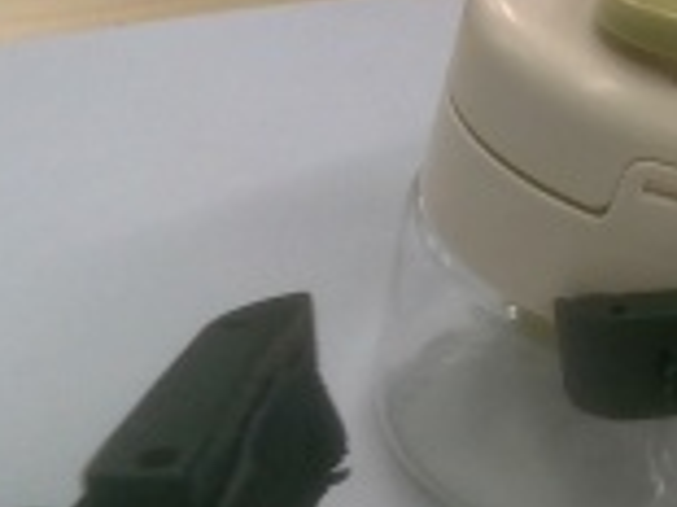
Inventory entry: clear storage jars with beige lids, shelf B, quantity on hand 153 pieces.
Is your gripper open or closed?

It is open.

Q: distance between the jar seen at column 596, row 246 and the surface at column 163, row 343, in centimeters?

roughly 13.3 cm

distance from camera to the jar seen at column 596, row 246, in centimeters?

roughly 15.9 cm

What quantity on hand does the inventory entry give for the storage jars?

The entry gives a quantity on hand of 153 pieces.

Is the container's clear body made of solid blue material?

No, the container's body is colourless and see-through.

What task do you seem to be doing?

You seem to be reaching for a clear container with a beige lid, perhaps to grasp it.

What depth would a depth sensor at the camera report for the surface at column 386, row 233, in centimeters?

roughly 30.3 cm

